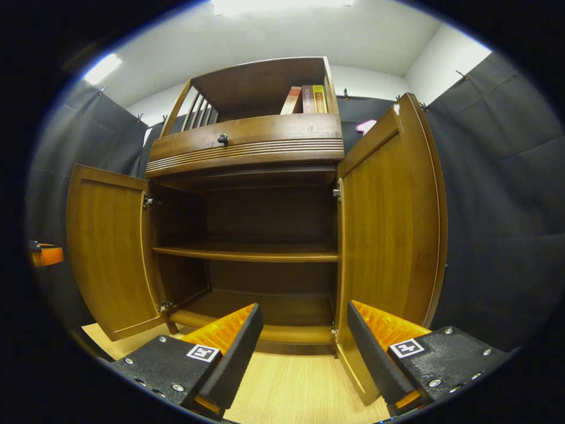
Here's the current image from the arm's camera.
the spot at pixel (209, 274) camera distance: 0.82 m.
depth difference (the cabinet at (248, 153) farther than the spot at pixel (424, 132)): 0.32 m.
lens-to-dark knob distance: 0.43 m.
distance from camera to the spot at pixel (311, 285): 0.75 m.
